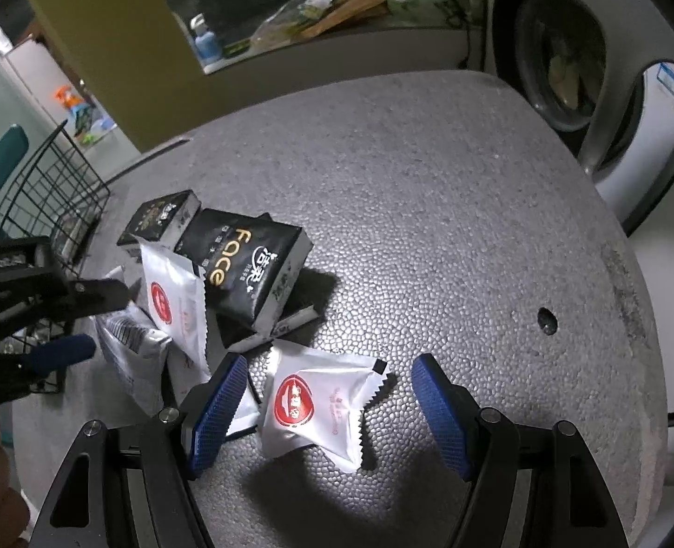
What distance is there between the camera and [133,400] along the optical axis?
0.14 m

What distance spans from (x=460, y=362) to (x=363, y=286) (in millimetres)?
60

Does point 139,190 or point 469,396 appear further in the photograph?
point 139,190

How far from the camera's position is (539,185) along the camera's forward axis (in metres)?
0.15

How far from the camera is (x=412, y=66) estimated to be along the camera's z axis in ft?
1.97

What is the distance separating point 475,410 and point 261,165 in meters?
0.20

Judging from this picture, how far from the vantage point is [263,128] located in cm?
22.2

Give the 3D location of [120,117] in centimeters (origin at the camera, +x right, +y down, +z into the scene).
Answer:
(-32.4, -24.1, 29.3)

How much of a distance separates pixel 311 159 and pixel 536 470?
209 millimetres

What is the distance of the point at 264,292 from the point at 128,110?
1.479ft

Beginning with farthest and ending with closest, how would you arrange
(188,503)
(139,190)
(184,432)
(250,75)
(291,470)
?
(250,75), (139,190), (291,470), (184,432), (188,503)

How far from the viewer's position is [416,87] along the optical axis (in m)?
0.21

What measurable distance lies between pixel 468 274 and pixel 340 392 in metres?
0.09

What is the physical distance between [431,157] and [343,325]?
123mm

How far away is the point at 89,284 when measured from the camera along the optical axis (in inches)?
3.61

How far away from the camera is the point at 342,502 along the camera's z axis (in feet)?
0.32

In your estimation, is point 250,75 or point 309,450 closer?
point 309,450

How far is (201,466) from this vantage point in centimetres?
6.0

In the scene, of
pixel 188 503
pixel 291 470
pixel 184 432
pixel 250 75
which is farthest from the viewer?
pixel 250 75

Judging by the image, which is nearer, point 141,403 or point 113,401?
point 141,403

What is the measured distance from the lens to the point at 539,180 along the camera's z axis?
14.9 centimetres

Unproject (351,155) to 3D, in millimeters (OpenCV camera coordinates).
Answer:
(10, -81, 184)

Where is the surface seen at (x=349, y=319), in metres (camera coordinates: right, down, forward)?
(0.006, 0.022, 0.136)
